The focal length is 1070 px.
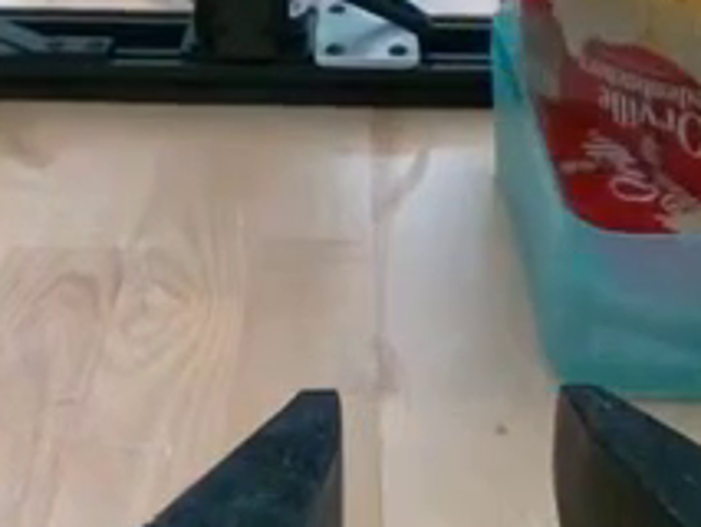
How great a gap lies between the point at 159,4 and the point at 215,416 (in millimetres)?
328

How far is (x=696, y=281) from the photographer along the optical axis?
1.015 ft

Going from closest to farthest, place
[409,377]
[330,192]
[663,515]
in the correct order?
[663,515], [409,377], [330,192]

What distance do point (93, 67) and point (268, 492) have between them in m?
0.45

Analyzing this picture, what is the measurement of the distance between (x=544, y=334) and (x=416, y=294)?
0.168ft

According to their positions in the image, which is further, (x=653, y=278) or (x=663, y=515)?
(x=653, y=278)

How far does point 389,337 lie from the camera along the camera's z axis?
36.6 centimetres

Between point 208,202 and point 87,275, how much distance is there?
0.07 meters

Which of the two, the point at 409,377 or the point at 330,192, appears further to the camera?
the point at 330,192

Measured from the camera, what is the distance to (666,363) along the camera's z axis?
32.9cm

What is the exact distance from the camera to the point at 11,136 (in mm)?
482

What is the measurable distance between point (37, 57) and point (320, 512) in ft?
1.50

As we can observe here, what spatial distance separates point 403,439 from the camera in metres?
0.33

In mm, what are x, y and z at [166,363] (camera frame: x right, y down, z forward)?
(-61, 33, 352)

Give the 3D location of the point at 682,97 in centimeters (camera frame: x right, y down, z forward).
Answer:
(9.8, -4.9, 31.5)

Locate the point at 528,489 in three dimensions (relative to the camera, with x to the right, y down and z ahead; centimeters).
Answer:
(5.1, 6.5, 30.8)

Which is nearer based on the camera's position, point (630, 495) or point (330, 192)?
point (630, 495)

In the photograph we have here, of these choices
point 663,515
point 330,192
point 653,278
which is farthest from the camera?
point 330,192

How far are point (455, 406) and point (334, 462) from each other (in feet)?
0.83

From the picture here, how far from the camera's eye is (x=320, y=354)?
0.36 metres

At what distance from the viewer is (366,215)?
1.417 ft

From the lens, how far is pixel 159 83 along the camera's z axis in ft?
1.66

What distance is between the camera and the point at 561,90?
1.124 ft
